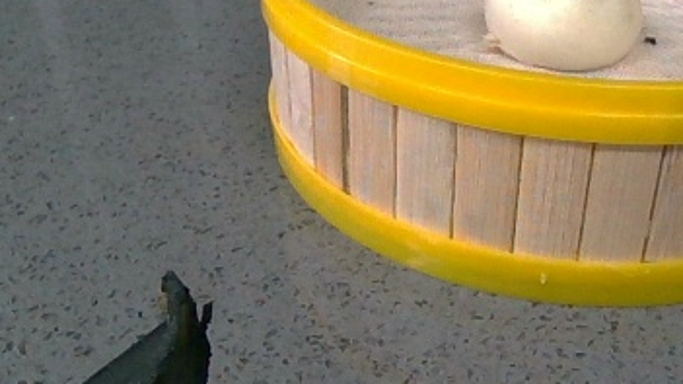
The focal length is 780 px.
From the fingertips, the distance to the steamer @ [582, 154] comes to 3.8 inches.
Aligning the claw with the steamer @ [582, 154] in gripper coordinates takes 0.9 inches to the right and 0.9 inches down.
